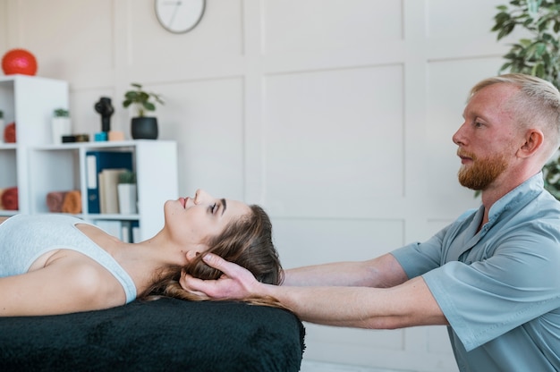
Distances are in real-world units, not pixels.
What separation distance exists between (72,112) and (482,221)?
2.96 metres

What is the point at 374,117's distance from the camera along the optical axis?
10.0ft

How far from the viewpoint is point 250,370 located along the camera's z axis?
36.0 inches

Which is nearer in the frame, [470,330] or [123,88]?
[470,330]

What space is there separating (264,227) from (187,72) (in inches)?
81.9

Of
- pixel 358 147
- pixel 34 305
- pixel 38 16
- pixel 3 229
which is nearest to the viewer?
pixel 34 305

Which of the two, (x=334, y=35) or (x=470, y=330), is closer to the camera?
(x=470, y=330)

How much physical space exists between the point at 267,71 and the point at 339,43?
1.40 feet

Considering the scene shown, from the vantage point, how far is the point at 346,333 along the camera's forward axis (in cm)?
317

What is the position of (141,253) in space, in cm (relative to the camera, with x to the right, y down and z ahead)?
(-36, 18, 155)

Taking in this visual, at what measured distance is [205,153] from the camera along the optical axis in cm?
344

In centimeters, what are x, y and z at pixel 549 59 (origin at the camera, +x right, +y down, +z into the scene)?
(106, -50, 233)

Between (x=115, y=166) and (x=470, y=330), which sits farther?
(x=115, y=166)

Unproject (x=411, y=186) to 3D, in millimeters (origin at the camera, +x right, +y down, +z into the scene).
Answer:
(662, 2, 2984)

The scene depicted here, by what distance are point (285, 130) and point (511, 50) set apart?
1.24m

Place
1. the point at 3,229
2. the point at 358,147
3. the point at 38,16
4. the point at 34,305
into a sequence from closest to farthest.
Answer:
the point at 34,305 < the point at 3,229 < the point at 358,147 < the point at 38,16

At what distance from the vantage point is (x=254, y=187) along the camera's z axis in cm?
331

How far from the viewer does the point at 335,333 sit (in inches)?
126

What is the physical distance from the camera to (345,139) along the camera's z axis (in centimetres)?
312

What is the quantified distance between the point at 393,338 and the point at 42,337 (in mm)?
2347

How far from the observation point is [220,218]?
1.55 m

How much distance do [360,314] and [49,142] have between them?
2887 mm

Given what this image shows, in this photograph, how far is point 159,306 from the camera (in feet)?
4.12
